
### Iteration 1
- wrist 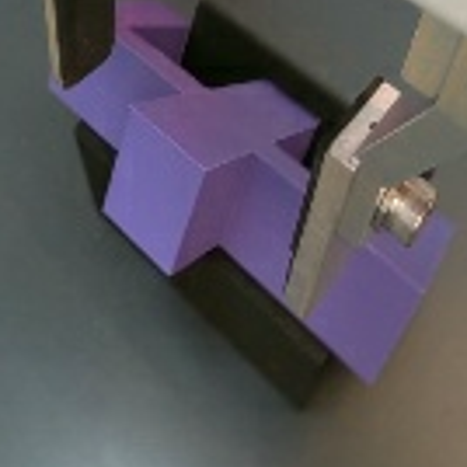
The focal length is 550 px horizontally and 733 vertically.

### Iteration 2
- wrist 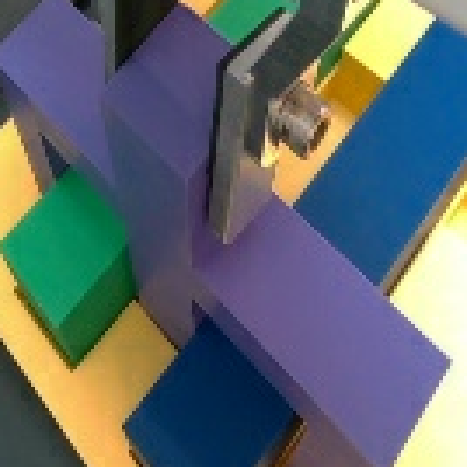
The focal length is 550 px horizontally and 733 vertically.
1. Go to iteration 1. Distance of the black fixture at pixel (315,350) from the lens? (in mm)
approximately 191 mm
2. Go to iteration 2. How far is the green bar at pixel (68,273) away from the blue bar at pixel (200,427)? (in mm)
approximately 65 mm
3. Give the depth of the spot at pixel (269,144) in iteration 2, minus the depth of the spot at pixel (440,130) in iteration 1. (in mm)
29 mm
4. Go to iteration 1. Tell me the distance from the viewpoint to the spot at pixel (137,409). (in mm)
approximately 229 mm
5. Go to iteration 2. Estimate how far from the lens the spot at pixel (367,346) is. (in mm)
approximately 148 mm
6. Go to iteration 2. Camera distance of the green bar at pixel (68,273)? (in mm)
approximately 191 mm
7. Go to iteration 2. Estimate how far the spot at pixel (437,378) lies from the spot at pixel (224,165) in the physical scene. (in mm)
approximately 68 mm
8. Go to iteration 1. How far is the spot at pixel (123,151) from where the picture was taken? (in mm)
approximately 173 mm
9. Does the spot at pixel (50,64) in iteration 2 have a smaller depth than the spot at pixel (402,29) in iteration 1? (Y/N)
Y
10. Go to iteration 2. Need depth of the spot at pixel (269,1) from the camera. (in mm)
approximately 243 mm
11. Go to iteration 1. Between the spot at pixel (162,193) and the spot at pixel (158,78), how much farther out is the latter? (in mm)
approximately 32 mm
